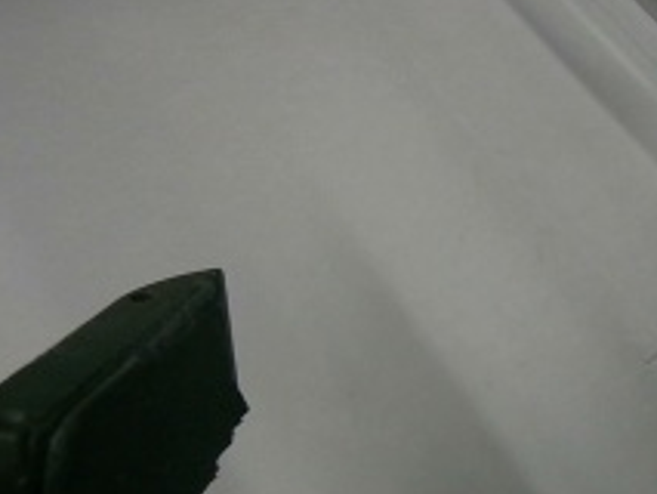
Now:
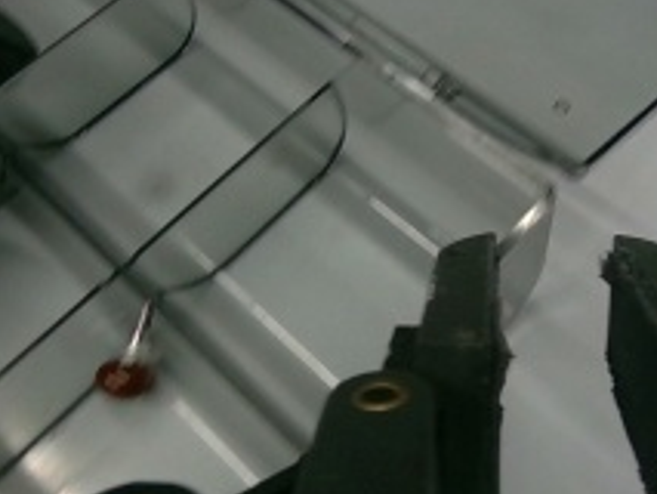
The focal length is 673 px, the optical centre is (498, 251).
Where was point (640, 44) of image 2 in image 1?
out of view
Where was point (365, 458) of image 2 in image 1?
on the gripper
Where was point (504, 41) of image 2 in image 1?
out of view
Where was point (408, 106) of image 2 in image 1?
out of view
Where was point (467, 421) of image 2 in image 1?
on the gripper
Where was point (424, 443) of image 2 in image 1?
on the gripper
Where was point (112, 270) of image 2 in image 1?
out of view
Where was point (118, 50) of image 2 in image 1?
out of view
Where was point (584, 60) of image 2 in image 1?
out of view
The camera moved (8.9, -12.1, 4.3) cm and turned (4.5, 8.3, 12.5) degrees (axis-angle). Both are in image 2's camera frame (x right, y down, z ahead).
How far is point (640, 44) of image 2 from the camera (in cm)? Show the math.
Same point in image 1: out of view, so can't triangulate
Depth by eye ≈ 18.6 cm
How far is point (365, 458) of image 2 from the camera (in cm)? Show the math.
Same point in image 1: it moves with the camera, so can't triangulate
Depth by eye ≈ 6.0 cm
